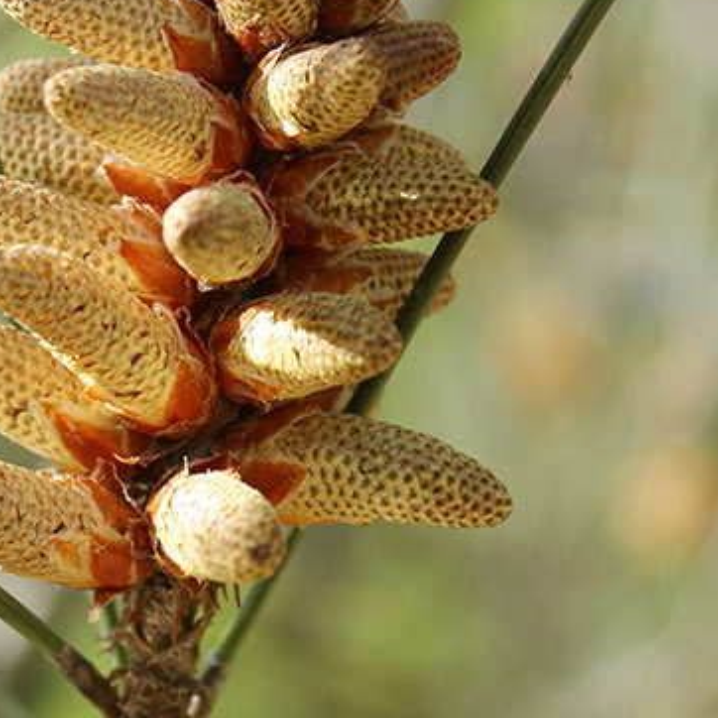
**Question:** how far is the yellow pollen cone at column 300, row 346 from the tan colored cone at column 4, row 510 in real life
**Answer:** ~0.024 m

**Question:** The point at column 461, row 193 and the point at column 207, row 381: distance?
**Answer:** ~0.024 m

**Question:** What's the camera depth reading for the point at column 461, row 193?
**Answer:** ~0.120 m

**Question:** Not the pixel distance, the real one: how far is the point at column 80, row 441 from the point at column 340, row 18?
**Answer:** ~0.037 m

